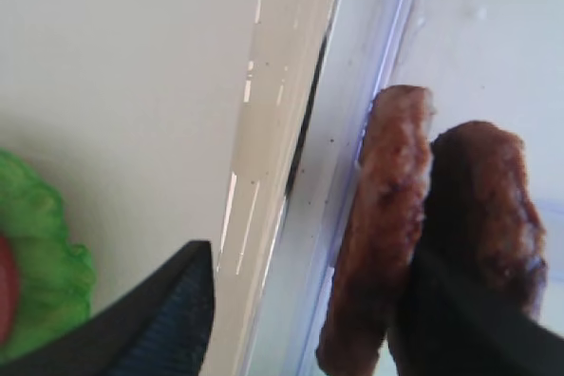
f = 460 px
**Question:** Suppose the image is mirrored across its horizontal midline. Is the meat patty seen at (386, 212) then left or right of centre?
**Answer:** right

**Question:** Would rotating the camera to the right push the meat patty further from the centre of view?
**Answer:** no

